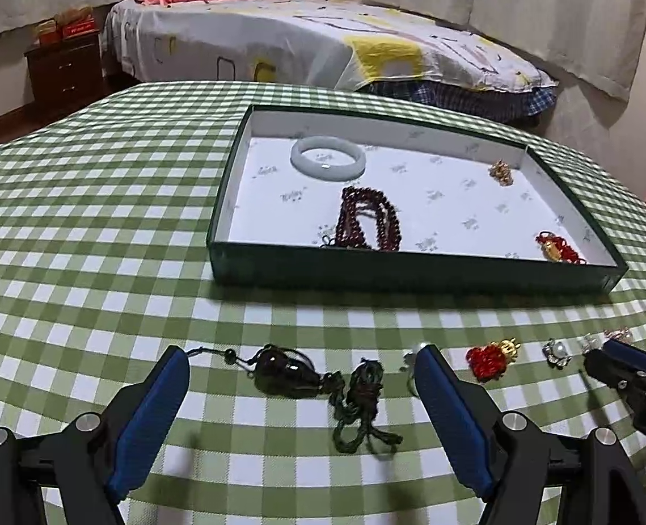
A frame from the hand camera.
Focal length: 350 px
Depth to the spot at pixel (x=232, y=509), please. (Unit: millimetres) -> 116 millimetres
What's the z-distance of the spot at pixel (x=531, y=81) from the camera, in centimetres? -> 114.8 centimetres
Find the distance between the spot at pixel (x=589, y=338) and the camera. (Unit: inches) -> 8.1 inches
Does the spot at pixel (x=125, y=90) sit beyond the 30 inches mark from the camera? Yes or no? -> No
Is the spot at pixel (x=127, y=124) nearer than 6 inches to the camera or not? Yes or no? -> No
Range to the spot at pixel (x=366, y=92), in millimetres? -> 580 millimetres
